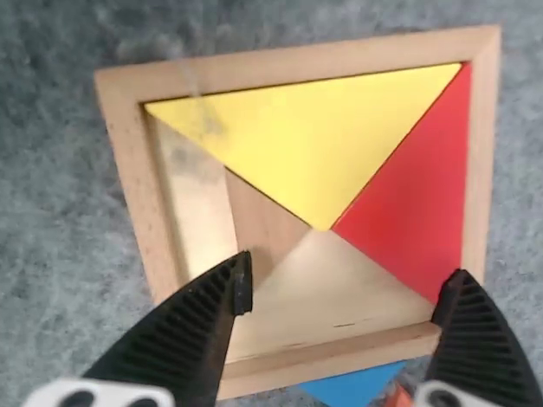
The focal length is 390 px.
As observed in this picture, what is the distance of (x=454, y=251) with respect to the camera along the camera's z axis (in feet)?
0.474

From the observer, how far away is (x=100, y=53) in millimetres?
114

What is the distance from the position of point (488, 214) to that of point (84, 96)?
0.150 meters

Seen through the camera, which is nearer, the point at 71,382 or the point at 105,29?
the point at 71,382

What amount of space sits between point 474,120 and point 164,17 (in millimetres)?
102

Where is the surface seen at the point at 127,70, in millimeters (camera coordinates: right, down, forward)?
(-40, -37, 109)

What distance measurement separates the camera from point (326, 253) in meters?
0.144

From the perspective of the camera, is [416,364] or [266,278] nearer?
[266,278]

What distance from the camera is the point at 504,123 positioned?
5.58 inches

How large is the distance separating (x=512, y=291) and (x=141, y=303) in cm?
15.3

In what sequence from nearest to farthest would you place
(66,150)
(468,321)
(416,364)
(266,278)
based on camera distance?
(468,321) → (66,150) → (266,278) → (416,364)

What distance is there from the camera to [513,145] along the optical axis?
14.6 centimetres

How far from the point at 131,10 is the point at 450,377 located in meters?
0.123

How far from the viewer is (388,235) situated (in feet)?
0.448

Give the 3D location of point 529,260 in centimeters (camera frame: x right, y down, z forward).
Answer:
(11.0, 2.4, 16.4)

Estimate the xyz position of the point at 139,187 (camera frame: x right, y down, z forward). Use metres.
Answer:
(-0.040, -0.005, 0.120)

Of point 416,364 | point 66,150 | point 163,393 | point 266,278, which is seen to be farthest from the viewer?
point 416,364

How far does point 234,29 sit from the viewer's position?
0.386 ft

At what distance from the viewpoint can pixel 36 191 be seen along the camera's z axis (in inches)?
4.89

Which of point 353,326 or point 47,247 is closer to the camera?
point 47,247

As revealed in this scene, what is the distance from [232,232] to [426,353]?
9.4 cm

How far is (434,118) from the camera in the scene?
12.5 cm

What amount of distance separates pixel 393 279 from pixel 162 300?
8.7cm
